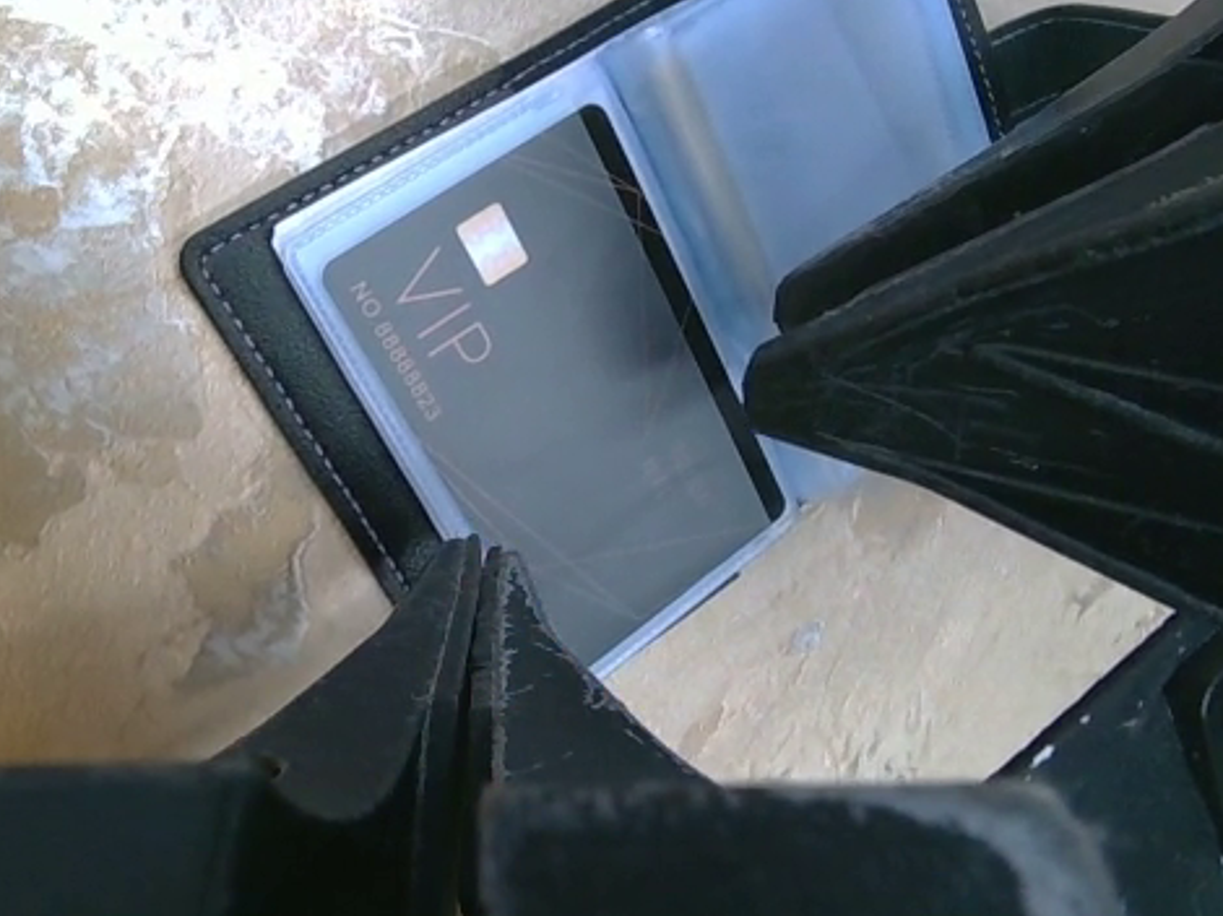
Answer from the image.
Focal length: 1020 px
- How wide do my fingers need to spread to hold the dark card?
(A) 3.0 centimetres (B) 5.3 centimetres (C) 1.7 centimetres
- B
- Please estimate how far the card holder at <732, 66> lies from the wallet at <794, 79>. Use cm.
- 1.4 centimetres
